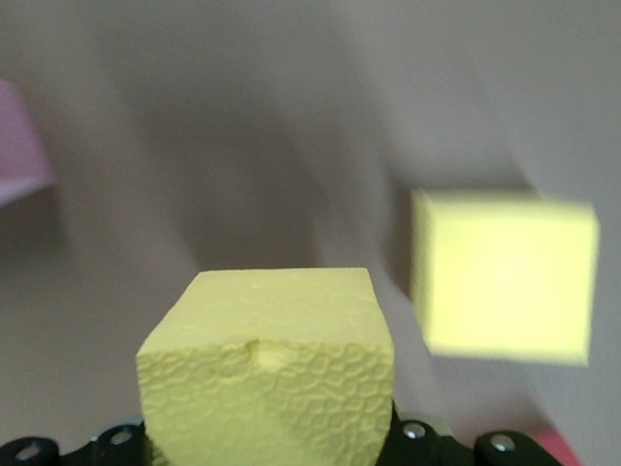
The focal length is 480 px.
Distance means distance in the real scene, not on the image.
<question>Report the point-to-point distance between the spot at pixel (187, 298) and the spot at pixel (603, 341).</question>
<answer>21.8 centimeters</answer>
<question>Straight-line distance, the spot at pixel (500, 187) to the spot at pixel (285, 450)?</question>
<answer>18.1 centimeters</answer>
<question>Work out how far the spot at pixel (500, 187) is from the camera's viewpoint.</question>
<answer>24.2 centimeters</answer>
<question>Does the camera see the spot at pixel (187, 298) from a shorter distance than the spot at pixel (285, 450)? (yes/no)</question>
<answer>no</answer>
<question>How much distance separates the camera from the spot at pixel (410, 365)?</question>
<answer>26.2 centimeters</answer>
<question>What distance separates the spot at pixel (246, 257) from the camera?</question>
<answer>26.5 centimeters</answer>
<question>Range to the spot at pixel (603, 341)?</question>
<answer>24.6 centimeters</answer>
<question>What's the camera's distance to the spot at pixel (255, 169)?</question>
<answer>25.7 centimeters</answer>
